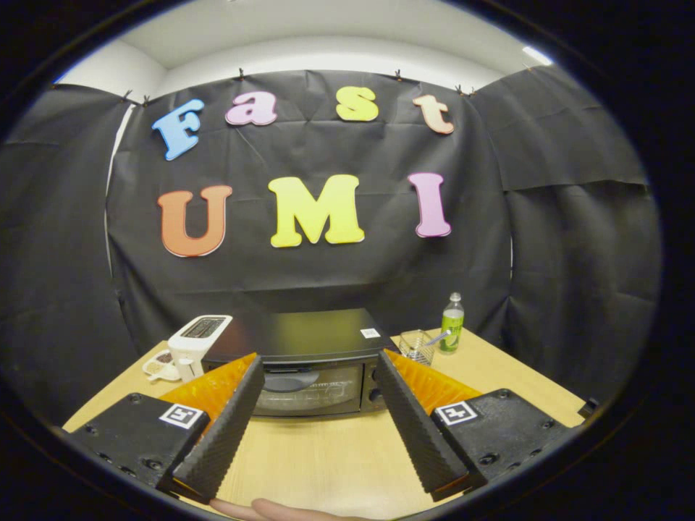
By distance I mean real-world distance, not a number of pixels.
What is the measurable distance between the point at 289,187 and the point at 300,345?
2.352ft

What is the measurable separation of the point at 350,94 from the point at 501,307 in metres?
1.404

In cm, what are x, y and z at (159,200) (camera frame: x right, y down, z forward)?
(-77.0, -30.3, 73.1)

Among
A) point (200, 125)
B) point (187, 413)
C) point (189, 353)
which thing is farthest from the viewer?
point (200, 125)

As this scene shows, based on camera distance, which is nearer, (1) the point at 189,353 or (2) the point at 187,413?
(2) the point at 187,413

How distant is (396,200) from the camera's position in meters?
0.913

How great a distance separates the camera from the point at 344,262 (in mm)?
866

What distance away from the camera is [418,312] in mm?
903

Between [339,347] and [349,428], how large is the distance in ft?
0.655

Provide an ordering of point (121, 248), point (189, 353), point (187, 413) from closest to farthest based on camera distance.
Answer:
point (187, 413)
point (189, 353)
point (121, 248)

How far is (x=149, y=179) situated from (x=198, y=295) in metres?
0.661

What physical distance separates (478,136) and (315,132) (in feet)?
2.794

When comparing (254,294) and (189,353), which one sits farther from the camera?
(254,294)

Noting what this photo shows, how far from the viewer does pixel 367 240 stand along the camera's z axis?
0.891 meters

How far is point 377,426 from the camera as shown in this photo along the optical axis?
33.9cm

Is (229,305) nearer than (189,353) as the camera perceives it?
No

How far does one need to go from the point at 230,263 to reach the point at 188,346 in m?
0.465

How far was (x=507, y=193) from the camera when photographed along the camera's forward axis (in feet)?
3.054

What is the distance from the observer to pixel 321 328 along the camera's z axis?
1.408 feet

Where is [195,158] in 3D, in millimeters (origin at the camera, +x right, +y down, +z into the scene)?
(-643, -525, 786)

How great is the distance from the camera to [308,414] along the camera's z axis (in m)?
0.339

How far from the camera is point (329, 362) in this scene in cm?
31.5

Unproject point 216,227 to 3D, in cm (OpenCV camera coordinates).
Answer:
(-48.8, -14.8, 78.7)
